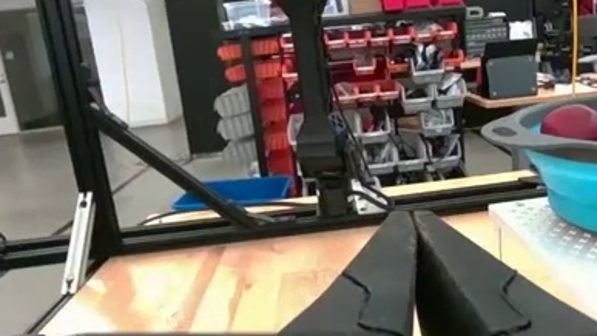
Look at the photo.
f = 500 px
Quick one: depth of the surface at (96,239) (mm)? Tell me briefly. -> 808 mm or so.
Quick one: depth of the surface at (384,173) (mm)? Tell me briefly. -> 2459 mm or so.
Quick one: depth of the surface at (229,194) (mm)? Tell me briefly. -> 2724 mm or so.
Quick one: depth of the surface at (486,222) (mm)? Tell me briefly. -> 731 mm or so.
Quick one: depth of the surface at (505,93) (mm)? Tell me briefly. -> 2288 mm or so.
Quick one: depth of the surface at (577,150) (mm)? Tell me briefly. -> 297 mm or so.
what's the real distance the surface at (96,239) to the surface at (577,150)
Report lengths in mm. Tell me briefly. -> I get 711 mm.
